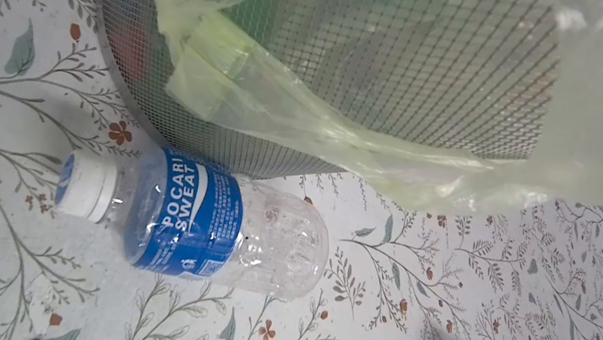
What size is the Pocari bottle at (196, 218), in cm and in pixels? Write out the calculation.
True size: about 16.6 cm
Edge pixels: (58, 184), (328, 251)
Size in pixels = sqrt((328 - 58)^2 + (251 - 184)^2) = 278 px
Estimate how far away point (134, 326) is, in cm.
25.1
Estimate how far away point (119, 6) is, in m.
0.25
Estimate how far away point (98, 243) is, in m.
0.25
